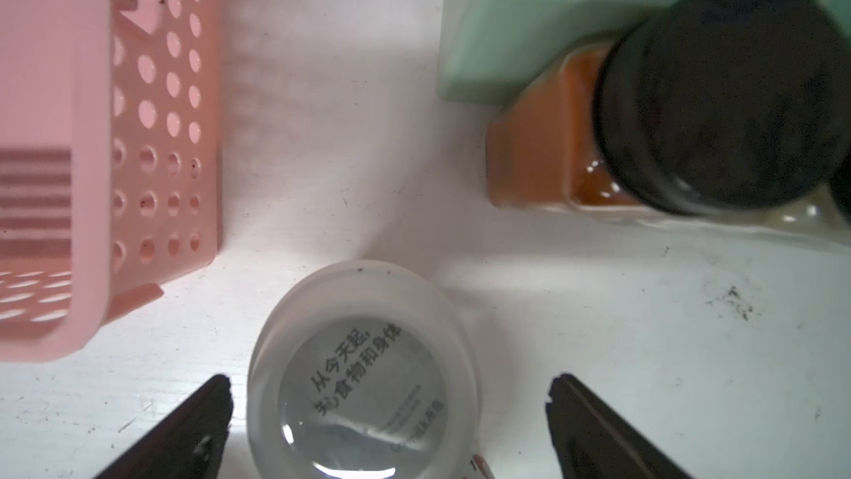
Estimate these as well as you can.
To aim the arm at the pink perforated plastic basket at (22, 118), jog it 190 mm left and 50 mm up.
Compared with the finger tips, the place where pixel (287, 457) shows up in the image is lower.
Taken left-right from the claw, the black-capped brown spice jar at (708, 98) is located 62 mm right.
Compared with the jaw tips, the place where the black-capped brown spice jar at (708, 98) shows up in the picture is higher.
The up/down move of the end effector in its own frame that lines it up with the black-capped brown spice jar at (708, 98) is 77 mm up.
